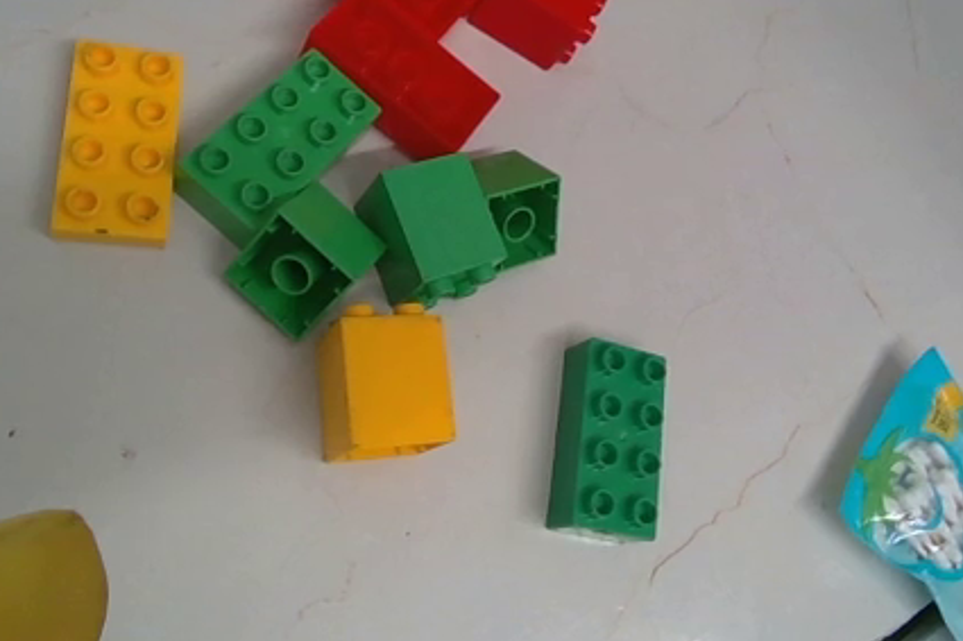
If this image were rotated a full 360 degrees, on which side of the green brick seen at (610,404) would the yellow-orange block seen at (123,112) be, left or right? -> left
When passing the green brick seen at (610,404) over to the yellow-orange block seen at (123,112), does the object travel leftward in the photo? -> yes
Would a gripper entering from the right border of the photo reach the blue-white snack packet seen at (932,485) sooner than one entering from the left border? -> yes
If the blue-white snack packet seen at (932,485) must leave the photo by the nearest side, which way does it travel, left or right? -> right
